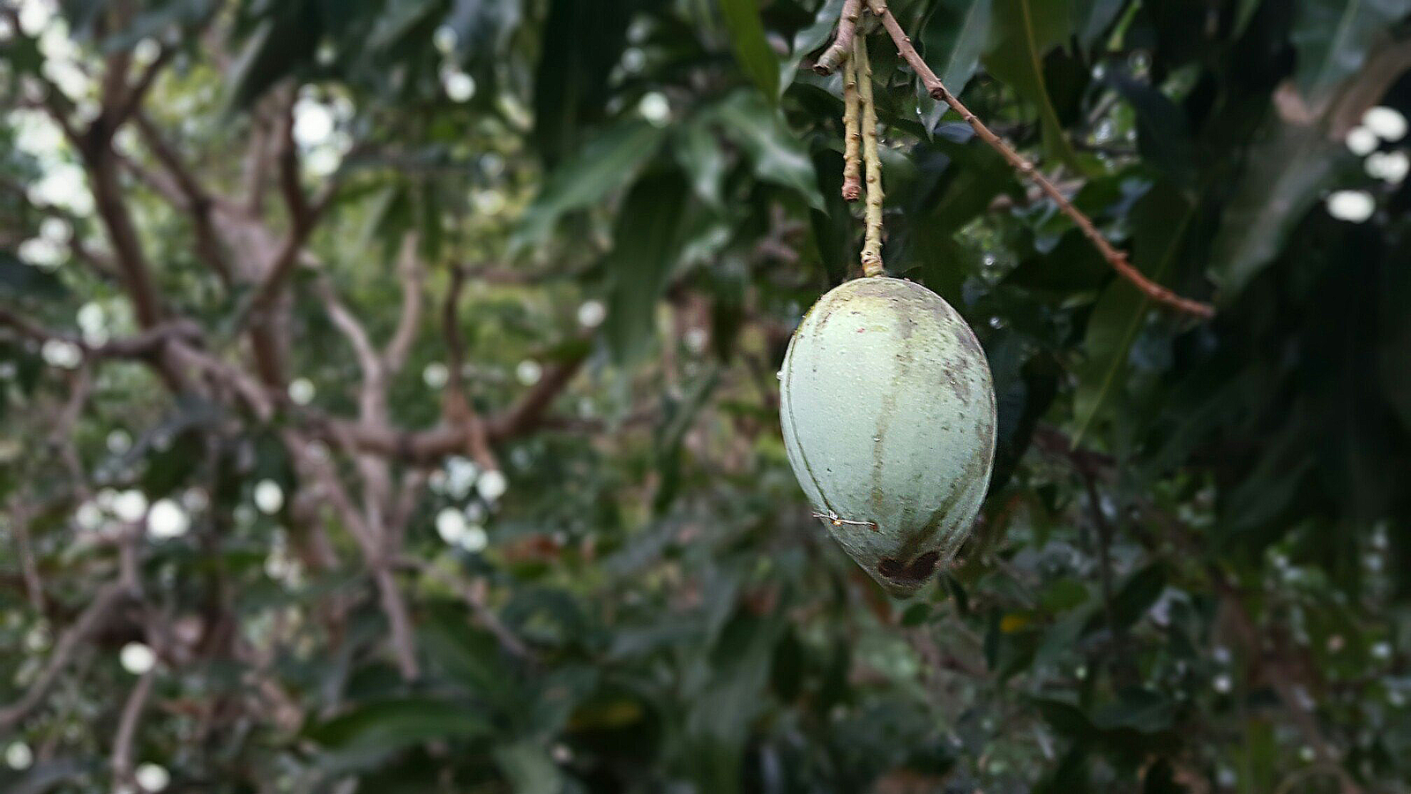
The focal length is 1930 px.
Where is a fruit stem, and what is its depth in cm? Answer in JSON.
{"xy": [869, 160], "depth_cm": 62.1}
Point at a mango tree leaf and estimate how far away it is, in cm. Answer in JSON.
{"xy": [1129, 303], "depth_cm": 93.5}
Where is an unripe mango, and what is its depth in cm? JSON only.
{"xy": [889, 424], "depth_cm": 62.1}
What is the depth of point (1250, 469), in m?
1.27
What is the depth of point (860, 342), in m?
0.62
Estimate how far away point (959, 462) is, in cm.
62.3
